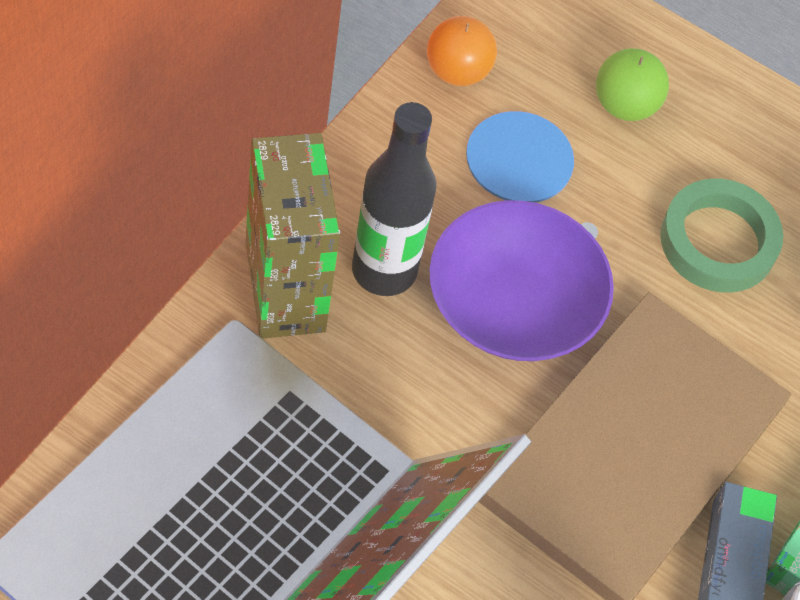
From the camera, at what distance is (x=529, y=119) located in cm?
169.8

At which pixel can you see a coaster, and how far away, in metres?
[520,157], 1.675 metres

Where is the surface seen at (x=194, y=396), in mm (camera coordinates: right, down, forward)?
(-174, 82, 1507)

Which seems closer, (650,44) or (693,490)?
(693,490)

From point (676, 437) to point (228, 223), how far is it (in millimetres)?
865

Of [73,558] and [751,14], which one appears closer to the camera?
[73,558]

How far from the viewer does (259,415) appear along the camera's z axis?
4.938 ft

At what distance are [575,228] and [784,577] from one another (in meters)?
0.359

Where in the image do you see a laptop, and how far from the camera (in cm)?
(244, 494), 146.8 cm

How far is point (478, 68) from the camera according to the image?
1.675 metres

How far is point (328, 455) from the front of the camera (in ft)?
4.896

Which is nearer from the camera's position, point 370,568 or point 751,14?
point 370,568

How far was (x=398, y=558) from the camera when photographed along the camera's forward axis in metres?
1.297

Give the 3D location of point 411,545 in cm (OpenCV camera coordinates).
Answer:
(0.8, 17.9, 130.1)

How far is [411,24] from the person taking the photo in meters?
2.817

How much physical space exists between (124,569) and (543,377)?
402mm

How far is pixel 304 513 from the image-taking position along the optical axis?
146.4 centimetres

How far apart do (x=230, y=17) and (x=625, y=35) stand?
0.413m

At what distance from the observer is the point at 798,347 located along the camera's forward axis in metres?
1.608
